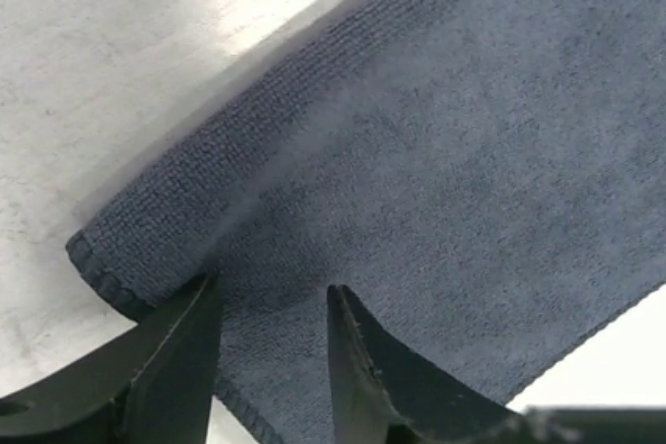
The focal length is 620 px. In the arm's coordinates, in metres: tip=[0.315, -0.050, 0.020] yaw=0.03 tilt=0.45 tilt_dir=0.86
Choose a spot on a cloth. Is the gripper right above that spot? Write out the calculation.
Cloth: at (547, 114)
Going straight down, the gripper lands at: (266, 283)
Offset right in the image ≈ 0.074 m
Offset up in the image ≈ 0.036 m
Image right, in the arm's axes = (cos(yaw), sin(yaw)) = (cos(0.03), sin(0.03)) = (1.000, 0.030)
Image up, in the arm's axes = (-sin(yaw), cos(yaw)) = (-0.030, 1.000)
Move = offset right × image right + offset up × image up = 0.074 × (1.000, 0.030) + 0.036 × (-0.030, 1.000) = (0.073, 0.038) m
Target = tip + move = (0.315, -0.050) + (0.073, 0.038) = (0.388, -0.012) m
Distance to move = √(0.073² + 0.038²) = 0.082 m
Lined up (within 0.02 m)? 0.082 ≥ 0.02, so no
